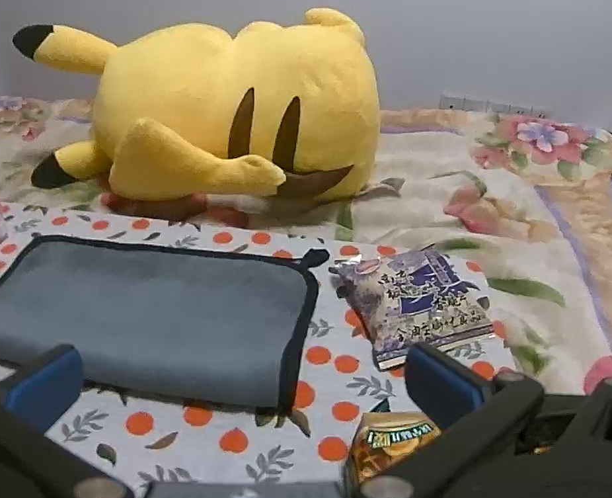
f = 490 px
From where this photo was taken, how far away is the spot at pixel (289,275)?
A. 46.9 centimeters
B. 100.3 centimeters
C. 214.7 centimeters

A

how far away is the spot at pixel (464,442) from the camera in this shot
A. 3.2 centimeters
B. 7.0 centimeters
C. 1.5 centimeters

B

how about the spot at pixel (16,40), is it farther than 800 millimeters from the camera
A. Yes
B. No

B

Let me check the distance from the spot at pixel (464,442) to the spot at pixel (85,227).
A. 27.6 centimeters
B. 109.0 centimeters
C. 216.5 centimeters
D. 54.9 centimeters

D

